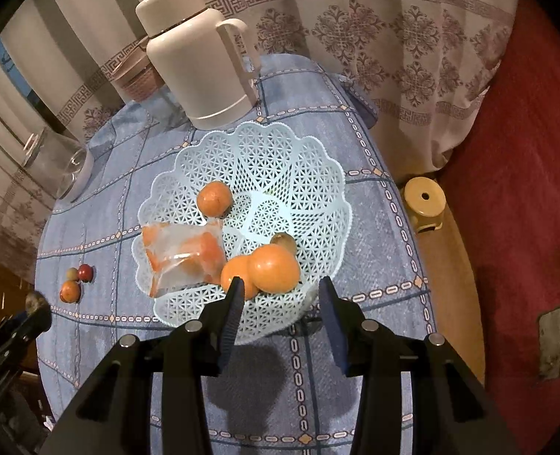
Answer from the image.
Which of the spot at (448, 119) and the spot at (352, 292) is at the front, depth-wise? Answer: The spot at (352, 292).
If I'm looking through this camera, how far away is the spot at (272, 268)? Answer: 0.167 m.
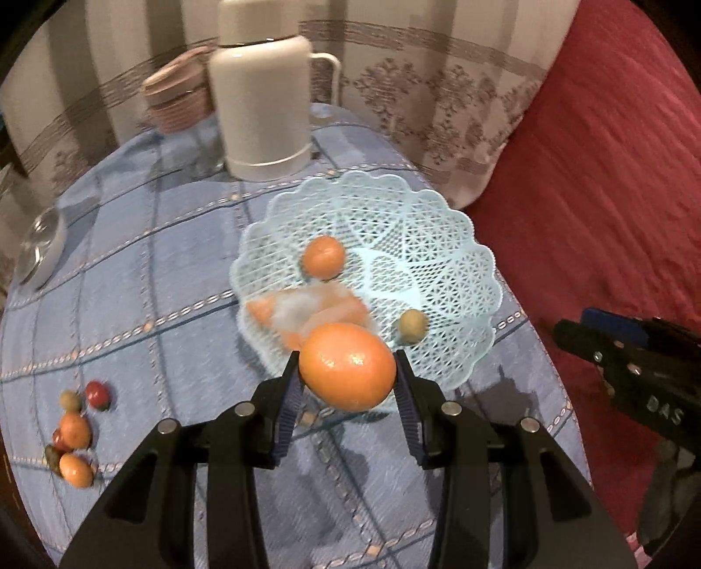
Which of the spot at (290, 106) and the spot at (232, 378) is at the front, depth-wise? Answer: The spot at (232, 378).
If I'm looking through this camera, how far away is the spot at (506, 292)? Answer: 0.272 m.
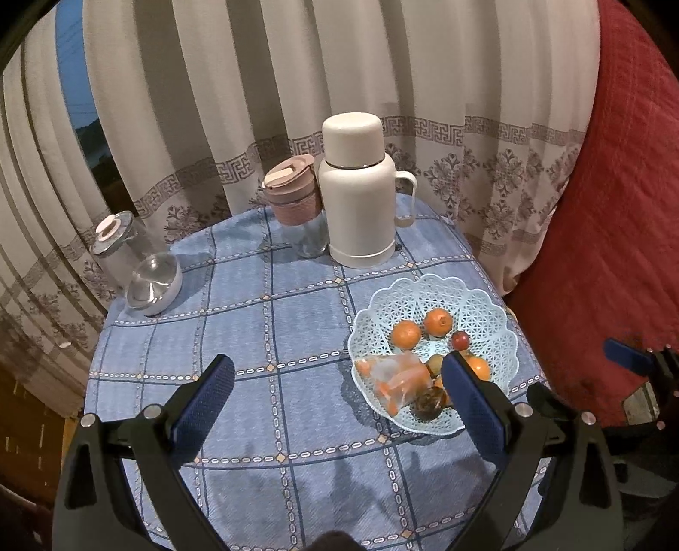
Which of the spot at (491, 122) and the spot at (336, 347) is at the front, depth-wise? Answer: The spot at (336, 347).
If I'm looking through this camera, how far away is the spot at (324, 125)? Answer: 0.322 m.
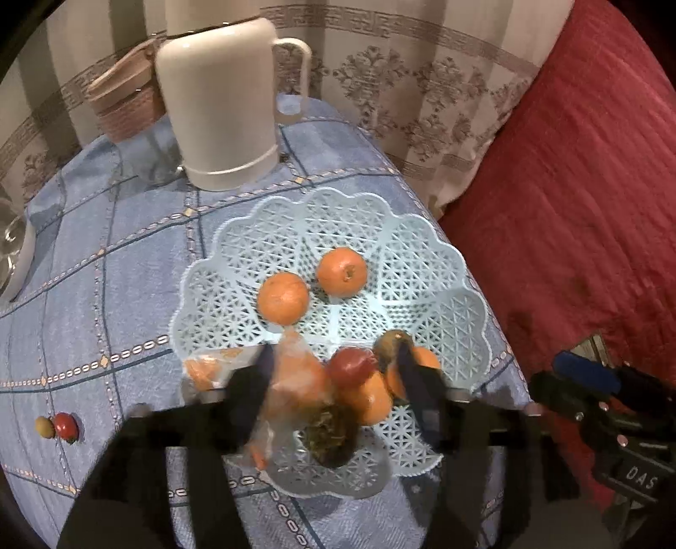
Which of the spot at (340, 454) and the spot at (216, 235) is at the front, depth-wise? Answer: The spot at (340, 454).
If I'm looking through this camera, how far away is the spot at (239, 355)? Answer: 0.142 m.
